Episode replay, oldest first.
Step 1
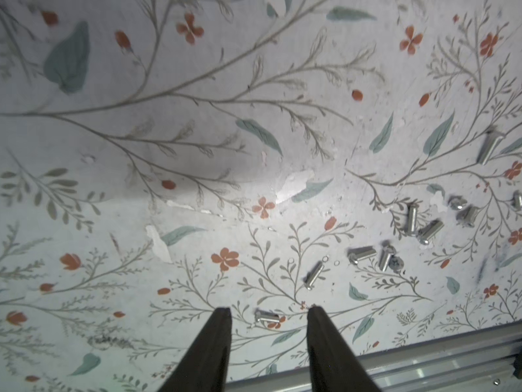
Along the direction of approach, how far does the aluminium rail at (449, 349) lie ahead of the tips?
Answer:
92 mm
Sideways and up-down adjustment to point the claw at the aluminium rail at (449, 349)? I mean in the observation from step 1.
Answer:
Right by 207 mm and down by 182 mm
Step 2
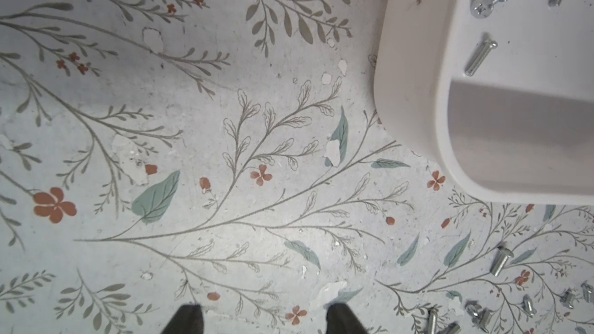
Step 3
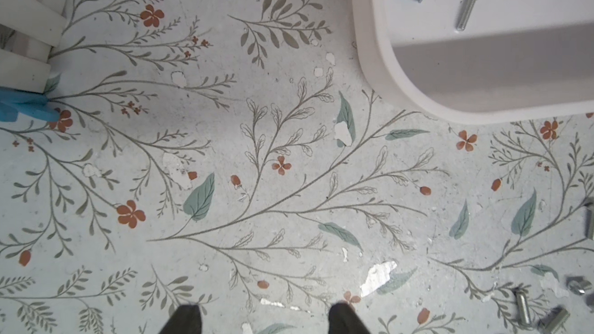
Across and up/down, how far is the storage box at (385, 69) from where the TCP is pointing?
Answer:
Right by 53 mm and up by 56 mm
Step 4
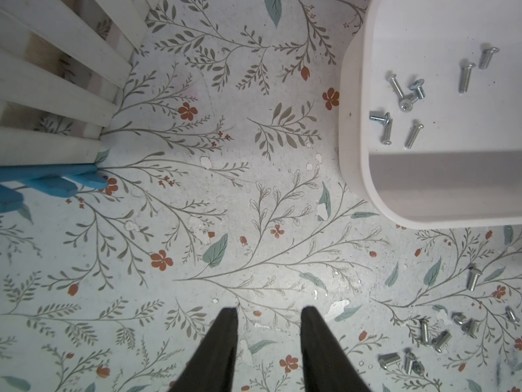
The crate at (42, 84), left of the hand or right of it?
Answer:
Left
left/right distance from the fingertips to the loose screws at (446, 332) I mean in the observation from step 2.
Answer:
Right by 148 mm
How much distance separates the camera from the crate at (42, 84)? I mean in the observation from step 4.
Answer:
113 mm
